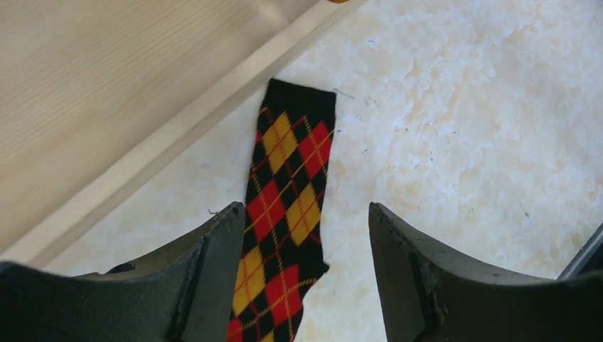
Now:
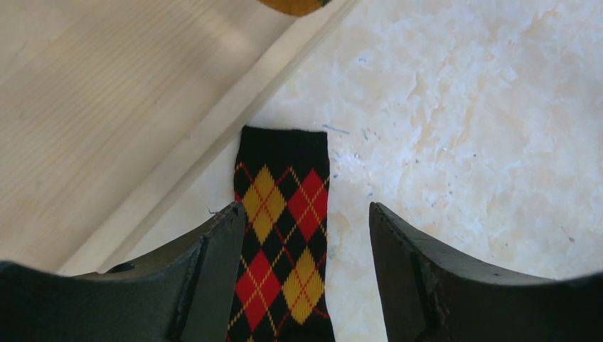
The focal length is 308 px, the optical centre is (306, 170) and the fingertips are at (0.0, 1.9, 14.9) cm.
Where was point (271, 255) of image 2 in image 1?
[281, 184]
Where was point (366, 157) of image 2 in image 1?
[365, 120]
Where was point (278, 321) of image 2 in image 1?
[280, 239]
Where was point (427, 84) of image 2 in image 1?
[422, 69]
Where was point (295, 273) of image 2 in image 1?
[298, 202]
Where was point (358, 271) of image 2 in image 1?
[348, 210]
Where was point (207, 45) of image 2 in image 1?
[249, 10]
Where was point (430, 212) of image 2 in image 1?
[413, 173]
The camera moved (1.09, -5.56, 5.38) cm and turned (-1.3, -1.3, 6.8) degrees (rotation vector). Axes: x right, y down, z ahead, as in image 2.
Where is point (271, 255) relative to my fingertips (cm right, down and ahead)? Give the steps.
Same point in image 1: (281, 184)
Lens distortion: small
Corrected for the turn = (281, 184) rotated by (1.3, 1.3, -6.8) degrees = (289, 179)
Shift in y = 179 − 255 = -76 px
Pixels from centre = 179 − 170 = 9 px
Depth = (focal length × move down − pixels from centre × move ahead) ÷ shift = (308 × (-5.56) − 9 × 5.38) ÷ (-76) = (-1712.48 − 48.42) ÷ (-76) = -1760.9 ÷ (-76) = 23.2 cm
Right of the camera = (x − centre x) × depth ÷ focal length = (271 − 306) × 23.2 ÷ 308 = -2.6 cm
Down from the camera = (y − centre y) × depth ÷ focal length = (255 − 170) × 23.2 ÷ 308 = 6.4 cm
Offset = (right, down, depth) − fingertips = (-2.6, 6.4, 23.2) − (0.0, 1.9, 14.9) = (-2.6, 4.5, 8.3) cm
Would closing now pinch that exact spot? no
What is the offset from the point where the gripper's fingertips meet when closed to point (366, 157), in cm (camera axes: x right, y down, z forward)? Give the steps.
Same point in image 1: (365, 120)
Lens distortion: small
Corrected for the turn = (365, 120) rotated by (1.3, 1.3, -6.8) degrees = (366, 105)
Shift in y = 105 − 157 = -52 px
Pixels from centre = 105 − 170 = -65 px
Depth = (focal length × move down − pixels from centre × move ahead) ÷ shift = (308 × (-5.56) − (-65) × 5.38) ÷ (-52) = (-1712.48 − (-349.7)) ÷ (-52) = -1362.78 ÷ (-52) = 26.2 cm
Right of the camera = (x − centre x) × depth ÷ focal length = (366 − 306) × 26.2 ÷ 308 = 5.1 cm
Down from the camera = (y − centre y) × depth ÷ focal length = (157 − 170) × 26.2 ÷ 308 = -1.1 cm
Offset = (right, down, depth) − fingertips = (5.1, -1.1, 26.2) − (0.0, 1.9, 14.9) = (5.1, -3.0, 11.3) cm
Would closing now pinch that exact spot? no
